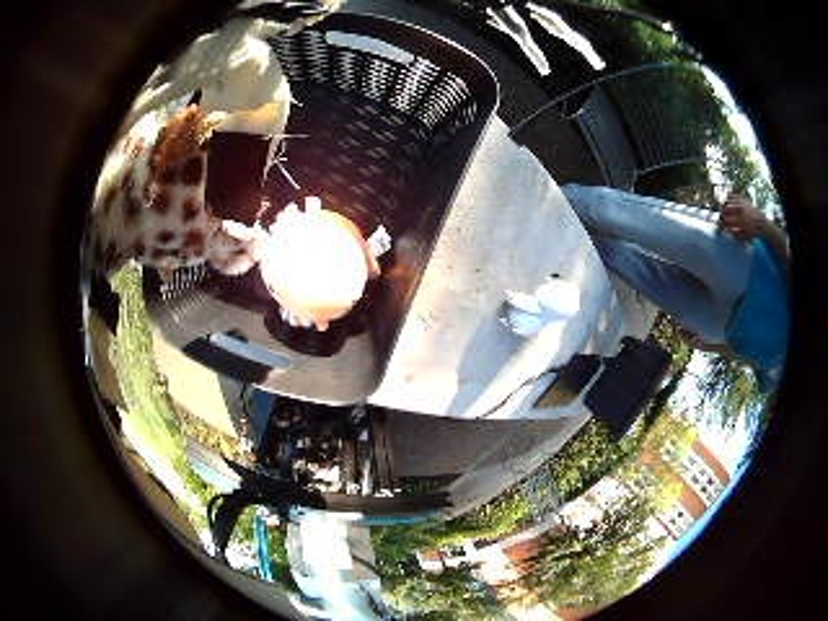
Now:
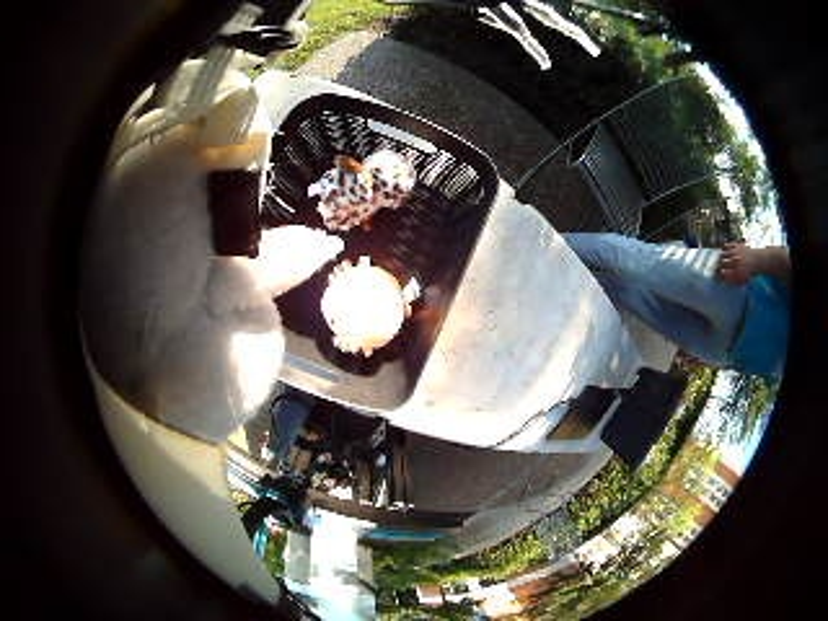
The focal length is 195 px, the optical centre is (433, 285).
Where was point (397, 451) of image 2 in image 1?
[377, 430]
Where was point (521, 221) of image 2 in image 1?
[515, 162]
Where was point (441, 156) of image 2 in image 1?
[419, 67]
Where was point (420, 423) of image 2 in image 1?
[398, 399]
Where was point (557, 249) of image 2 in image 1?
[554, 201]
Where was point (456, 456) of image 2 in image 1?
[440, 422]
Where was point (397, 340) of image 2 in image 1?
[361, 307]
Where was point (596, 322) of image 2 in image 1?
[589, 285]
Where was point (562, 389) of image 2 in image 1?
[551, 357]
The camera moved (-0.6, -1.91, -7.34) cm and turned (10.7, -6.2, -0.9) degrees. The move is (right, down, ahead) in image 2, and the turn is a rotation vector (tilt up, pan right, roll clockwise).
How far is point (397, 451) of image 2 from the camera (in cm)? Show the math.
In image 1: (377, 430)
Lens distortion: too large to triangulate
Estimated depth ≈ 40.9 cm
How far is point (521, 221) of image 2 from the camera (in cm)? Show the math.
In image 1: (515, 162)
Lens distortion: too large to triangulate
Estimated depth ≈ 38.8 cm
